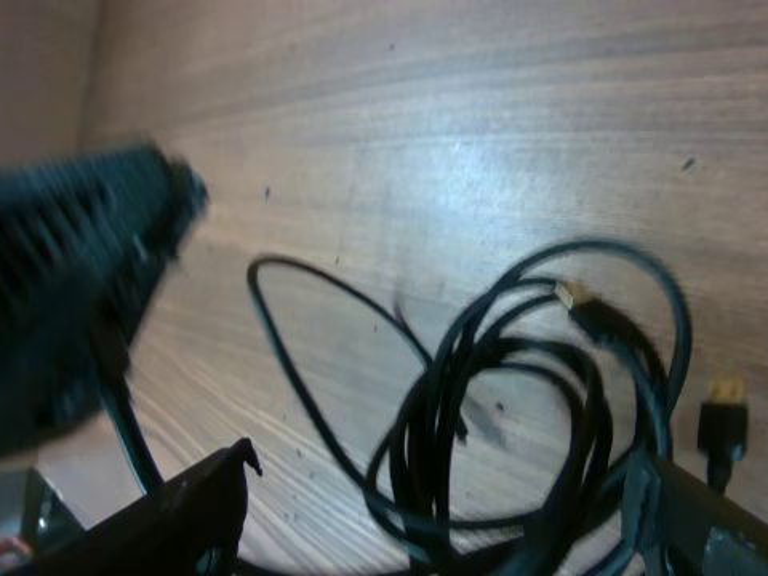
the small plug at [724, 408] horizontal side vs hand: right
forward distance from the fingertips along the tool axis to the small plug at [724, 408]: 12.4 centimeters
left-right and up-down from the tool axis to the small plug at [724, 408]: 13.0 centimeters right; 8.0 centimeters down
